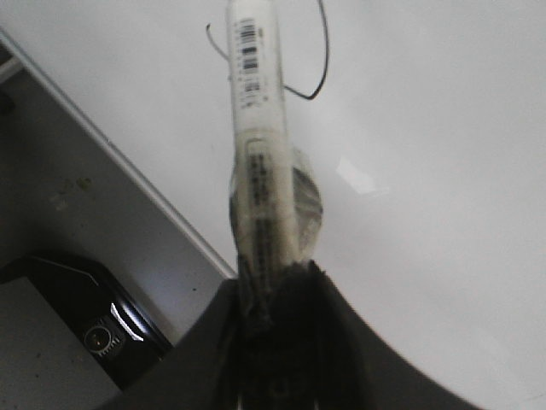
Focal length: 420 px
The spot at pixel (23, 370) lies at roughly 63.0 centimetres from the camera.
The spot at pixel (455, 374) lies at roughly 28.3 centimetres from the camera.
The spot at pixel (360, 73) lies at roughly 22.7 centimetres from the camera.
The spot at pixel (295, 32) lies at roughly 23.8 centimetres from the camera.
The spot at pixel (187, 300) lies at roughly 103.4 centimetres from the camera.
